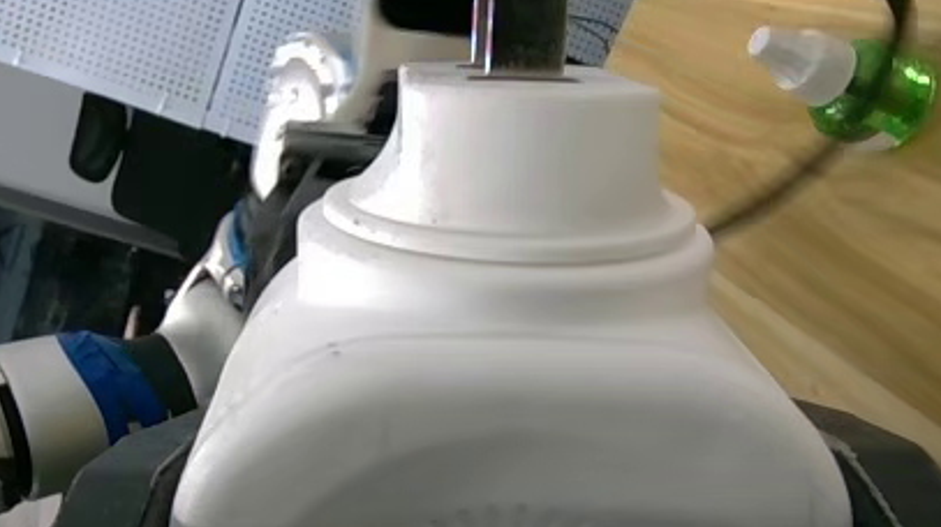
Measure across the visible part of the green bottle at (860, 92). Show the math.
Real size ≈ 8.4 cm
Edge pixels: (749, 42), (926, 122)
Size in pixels = √((926 - 749)² + (122 - 42)²) = 194 px
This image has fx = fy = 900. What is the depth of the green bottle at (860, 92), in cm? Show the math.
Distance from the camera = focal length × real size / size in pixels = 900 × 8.4 / 194 = 39.0 cm
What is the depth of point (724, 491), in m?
0.069
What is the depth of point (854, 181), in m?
0.409
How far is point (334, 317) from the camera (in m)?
0.075
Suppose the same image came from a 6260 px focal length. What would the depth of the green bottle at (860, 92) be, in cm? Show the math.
Distance from the camera = focal length × real size / size in pixels = 6260 × 8.4 / 194 = 271.1 cm
